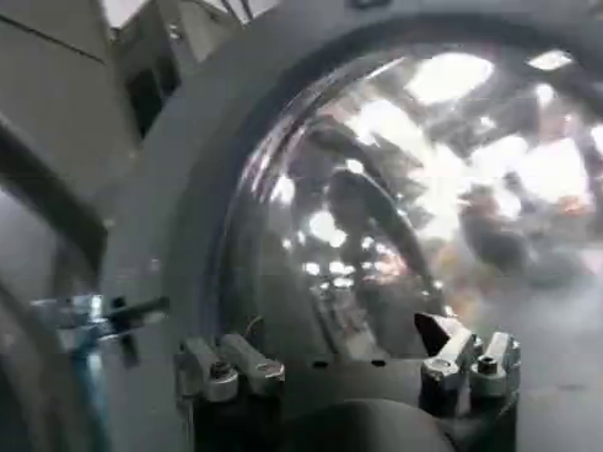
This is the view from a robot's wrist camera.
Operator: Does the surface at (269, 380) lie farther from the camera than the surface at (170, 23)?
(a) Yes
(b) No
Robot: b
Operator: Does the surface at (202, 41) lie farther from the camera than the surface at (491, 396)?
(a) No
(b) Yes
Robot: b
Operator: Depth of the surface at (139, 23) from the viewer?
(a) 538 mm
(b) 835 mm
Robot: a
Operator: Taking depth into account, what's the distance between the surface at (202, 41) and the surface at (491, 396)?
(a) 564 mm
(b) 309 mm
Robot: a
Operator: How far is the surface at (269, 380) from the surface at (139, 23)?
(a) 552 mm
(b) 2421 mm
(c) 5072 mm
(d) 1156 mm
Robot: a
